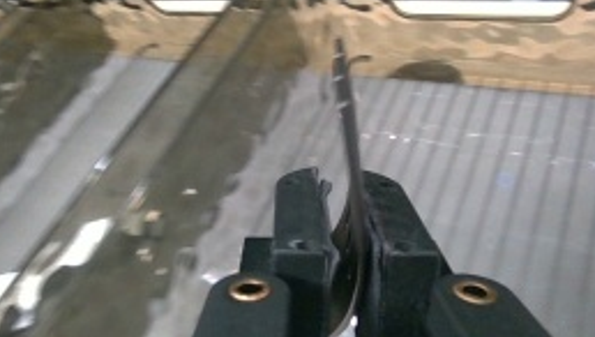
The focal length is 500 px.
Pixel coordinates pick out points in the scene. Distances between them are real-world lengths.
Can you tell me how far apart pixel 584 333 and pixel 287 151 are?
0.15m

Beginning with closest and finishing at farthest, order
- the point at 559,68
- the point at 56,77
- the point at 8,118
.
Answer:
the point at 559,68
the point at 8,118
the point at 56,77

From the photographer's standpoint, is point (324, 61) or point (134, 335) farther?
point (324, 61)

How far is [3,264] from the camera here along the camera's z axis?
285 millimetres

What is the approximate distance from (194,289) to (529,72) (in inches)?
7.48

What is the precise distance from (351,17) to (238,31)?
6.7cm

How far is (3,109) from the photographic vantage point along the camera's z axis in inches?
12.41

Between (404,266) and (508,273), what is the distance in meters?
0.14

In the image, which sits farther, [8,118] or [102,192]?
[8,118]

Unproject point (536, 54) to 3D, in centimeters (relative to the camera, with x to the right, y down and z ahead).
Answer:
(11.5, -5.5, 24.5)

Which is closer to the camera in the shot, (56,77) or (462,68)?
(462,68)

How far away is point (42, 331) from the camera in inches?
6.99

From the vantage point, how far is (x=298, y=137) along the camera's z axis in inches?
10.58

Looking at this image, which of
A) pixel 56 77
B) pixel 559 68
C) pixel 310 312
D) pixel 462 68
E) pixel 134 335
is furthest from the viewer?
pixel 56 77

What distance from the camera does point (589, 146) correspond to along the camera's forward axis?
0.715 feet

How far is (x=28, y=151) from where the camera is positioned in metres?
0.33

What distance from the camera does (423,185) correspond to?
0.23m

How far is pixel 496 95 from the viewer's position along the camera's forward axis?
25.1 centimetres

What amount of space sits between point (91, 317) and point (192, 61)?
116 mm

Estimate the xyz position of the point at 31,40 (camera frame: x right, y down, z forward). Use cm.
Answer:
(-17.9, -8.6, 33.1)

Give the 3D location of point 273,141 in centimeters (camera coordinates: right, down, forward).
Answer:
(-1.2, -1.3, 24.9)

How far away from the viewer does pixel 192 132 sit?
0.20m

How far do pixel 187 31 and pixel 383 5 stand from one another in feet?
0.47
